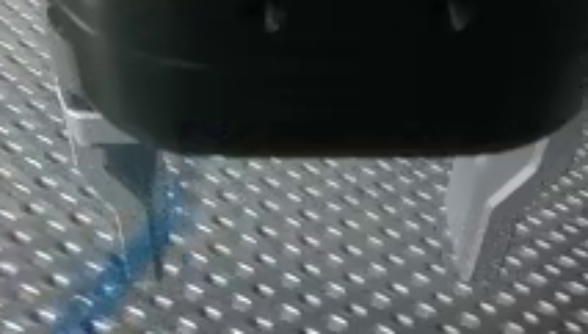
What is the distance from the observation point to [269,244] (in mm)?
365

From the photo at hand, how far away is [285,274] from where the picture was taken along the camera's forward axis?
35.2 cm

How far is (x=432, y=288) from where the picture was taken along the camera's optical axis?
0.370 metres

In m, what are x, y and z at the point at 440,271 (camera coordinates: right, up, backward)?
(0.067, -0.048, -0.386)

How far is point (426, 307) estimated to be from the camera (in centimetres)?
36.0

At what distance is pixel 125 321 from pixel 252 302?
0.175 ft

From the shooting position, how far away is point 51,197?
0.353 meters

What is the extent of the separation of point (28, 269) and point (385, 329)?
14.3 centimetres

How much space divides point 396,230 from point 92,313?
158 mm

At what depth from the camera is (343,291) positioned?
13.91 inches

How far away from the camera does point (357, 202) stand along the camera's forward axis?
41.2 cm

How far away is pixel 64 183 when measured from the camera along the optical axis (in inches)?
14.29

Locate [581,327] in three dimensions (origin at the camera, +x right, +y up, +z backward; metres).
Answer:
(0.127, -0.071, -0.376)

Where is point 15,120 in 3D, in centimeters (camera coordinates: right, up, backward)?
(-13.2, 2.2, -39.3)

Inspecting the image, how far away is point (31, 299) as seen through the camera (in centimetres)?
30.1

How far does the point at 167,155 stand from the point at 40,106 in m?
0.069
